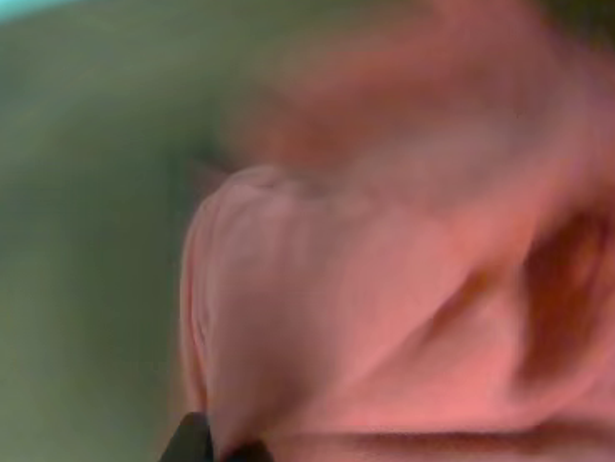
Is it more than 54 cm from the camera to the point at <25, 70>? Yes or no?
no

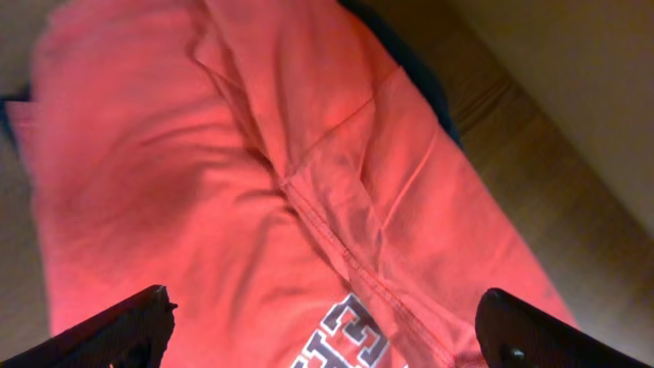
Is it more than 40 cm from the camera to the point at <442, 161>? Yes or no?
no

